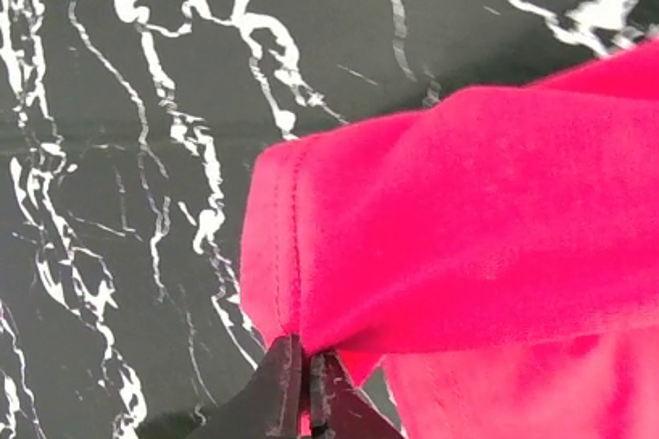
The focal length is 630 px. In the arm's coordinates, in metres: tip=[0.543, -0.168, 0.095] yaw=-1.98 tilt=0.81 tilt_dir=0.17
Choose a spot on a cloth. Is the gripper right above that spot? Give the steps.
Cloth: pixel (579, 260)
Spot straight below the gripper: (428, 289)
Error right in the picture ≈ 0.054 m
Error up in the picture ≈ 0.023 m
Picture right, in the arm's axes = (cos(yaw), sin(yaw)) = (cos(-1.98), sin(-1.98)) = (-0.398, -0.917)
Picture up, in the arm's axes = (-sin(yaw), cos(yaw)) = (0.917, -0.398)
Move = error right · picture right + error up · picture up = 0.054 · (-0.398, -0.917) + 0.023 · (0.917, -0.398) = (0.000, -0.059) m
New position = tip + move = (0.543, -0.168) + (0.000, -0.059) = (0.543, -0.227) m
Length of the move = √(0.000² + (-0.059)²) = 0.059 m
Lined up (within 0.02 m)? 0.059 ≥ 0.02, so no
